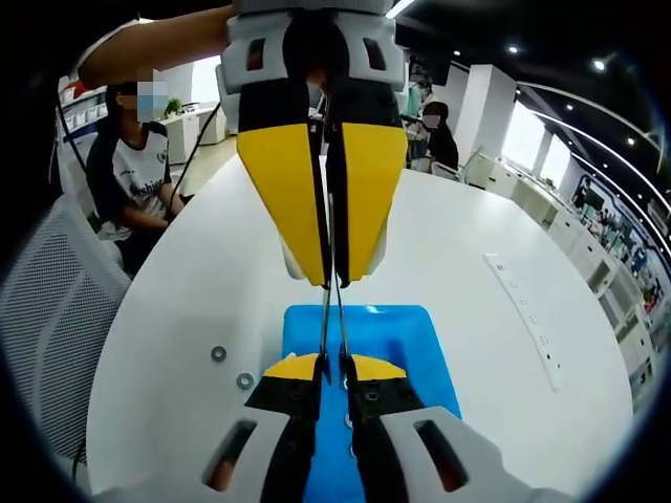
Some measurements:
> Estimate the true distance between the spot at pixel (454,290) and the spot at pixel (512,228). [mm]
447 mm
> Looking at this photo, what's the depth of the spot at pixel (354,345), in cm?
19.8 cm
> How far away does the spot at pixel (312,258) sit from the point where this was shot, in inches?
2.4 in
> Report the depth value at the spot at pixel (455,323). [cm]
23.8 cm
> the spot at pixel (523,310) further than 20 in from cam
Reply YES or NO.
NO
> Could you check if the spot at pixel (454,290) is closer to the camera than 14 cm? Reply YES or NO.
NO
